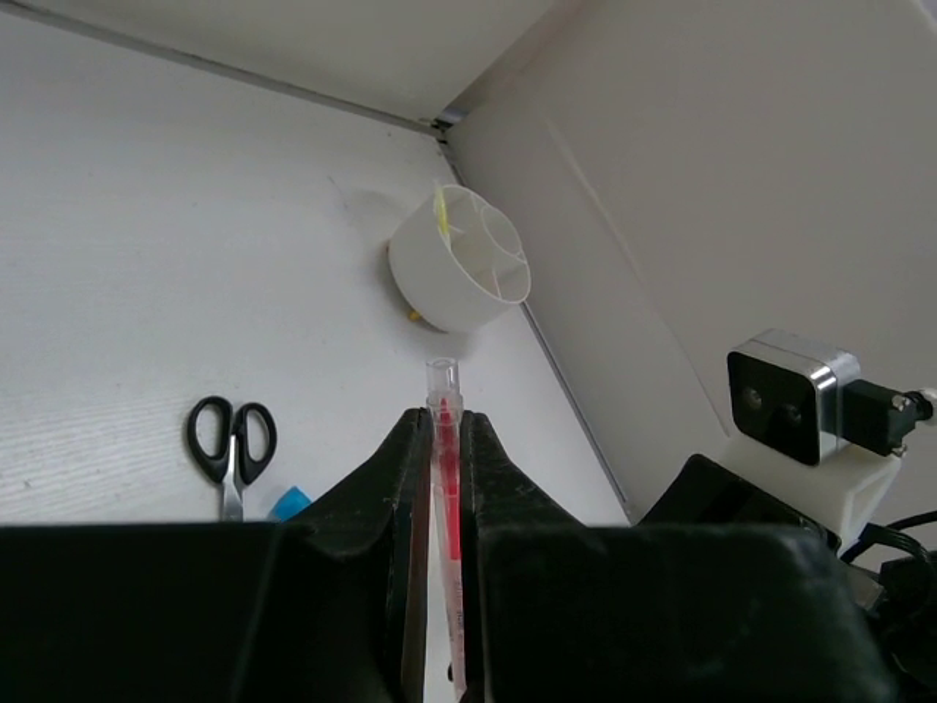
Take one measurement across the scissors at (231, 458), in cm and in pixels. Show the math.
Physical size ≈ 5.3 cm
Edges: (193, 458), (271, 458)
Apparent size = 271 - 193 = 78 px
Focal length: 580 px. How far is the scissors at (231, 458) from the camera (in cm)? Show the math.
Depth = focal length · physical size / apparent size = 580 · 5.3 / 78 = 39.4 cm
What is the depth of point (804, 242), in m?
0.678
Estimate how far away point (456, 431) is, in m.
0.131
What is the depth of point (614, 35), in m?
0.769
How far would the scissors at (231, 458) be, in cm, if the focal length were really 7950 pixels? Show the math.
Depth = focal length · physical size / apparent size = 7950 · 5.3 / 78 = 540.2 cm
